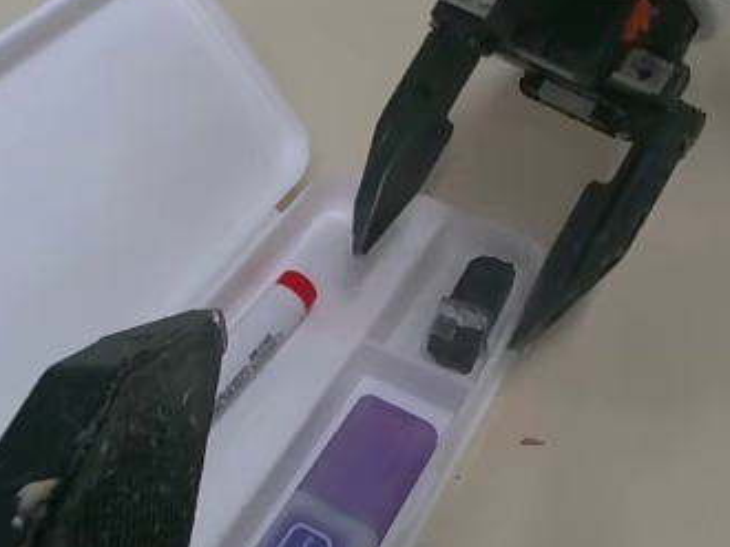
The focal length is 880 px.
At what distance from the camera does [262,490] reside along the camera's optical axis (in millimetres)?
245

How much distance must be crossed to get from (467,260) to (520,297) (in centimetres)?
2.3

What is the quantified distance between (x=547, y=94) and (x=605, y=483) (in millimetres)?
116

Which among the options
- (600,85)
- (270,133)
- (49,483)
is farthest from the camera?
(270,133)

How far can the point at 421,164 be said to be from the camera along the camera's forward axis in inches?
11.04

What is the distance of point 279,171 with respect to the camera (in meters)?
0.30

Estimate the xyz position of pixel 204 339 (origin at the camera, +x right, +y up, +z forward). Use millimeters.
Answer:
(-18, -7, 100)

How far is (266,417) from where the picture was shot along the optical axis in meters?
0.26

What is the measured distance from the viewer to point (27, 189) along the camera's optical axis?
245 millimetres

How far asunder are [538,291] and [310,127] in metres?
0.13

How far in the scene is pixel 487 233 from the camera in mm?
300

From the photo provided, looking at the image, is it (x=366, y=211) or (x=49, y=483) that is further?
(x=366, y=211)

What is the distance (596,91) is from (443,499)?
0.12 m

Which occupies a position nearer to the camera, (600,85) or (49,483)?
(49,483)

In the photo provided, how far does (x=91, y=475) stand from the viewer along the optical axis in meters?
0.07

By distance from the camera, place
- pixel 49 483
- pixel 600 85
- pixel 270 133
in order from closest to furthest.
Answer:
1. pixel 49 483
2. pixel 600 85
3. pixel 270 133

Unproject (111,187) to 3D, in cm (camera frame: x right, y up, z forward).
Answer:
(-7.3, 2.5, 26.0)

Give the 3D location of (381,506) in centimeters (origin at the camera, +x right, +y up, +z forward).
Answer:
(0.5, -6.1, 23.1)

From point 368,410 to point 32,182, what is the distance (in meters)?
0.11

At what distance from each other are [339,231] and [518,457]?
3.99 inches

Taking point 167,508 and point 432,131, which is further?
point 432,131

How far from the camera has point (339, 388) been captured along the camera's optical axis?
264 millimetres

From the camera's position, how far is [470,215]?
0.31 meters
